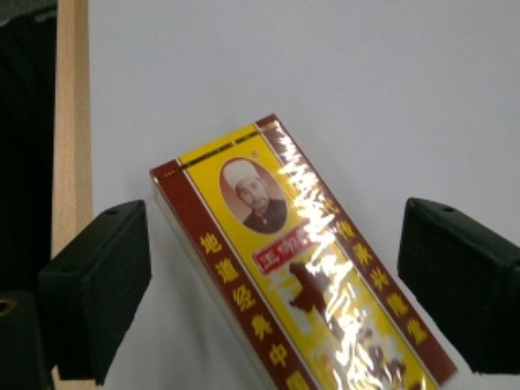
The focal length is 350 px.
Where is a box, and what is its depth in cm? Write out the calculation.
Location: (332, 330)
Endpoints: (233, 322), (358, 233)
Size in the image = √((358 - 233)² + (322 - 233)²) = 153 px
Real size ≈ 5.9 cm
Distance = focal length × real size / size in the image = 350 × 5.9 / 153 = 13.5 cm
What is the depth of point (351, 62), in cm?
20.1
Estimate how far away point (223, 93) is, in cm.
17.7
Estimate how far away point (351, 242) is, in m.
0.137
